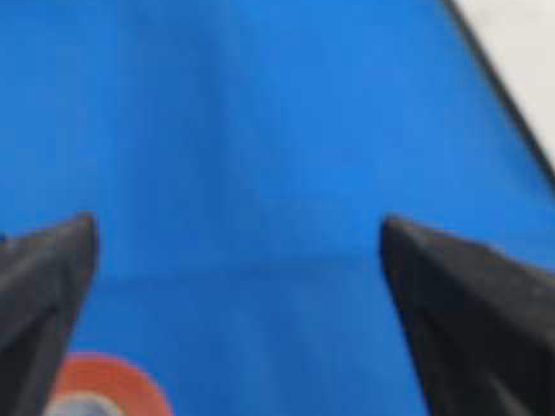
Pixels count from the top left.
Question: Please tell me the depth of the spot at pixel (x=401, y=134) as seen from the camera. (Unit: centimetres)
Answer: 46.8 cm

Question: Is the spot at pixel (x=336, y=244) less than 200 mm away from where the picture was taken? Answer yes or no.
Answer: no

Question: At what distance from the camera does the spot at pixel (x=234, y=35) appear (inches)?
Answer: 19.9 in

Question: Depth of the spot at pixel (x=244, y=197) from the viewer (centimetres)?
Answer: 43.0 cm

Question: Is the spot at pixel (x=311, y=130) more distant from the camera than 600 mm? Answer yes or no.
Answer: no

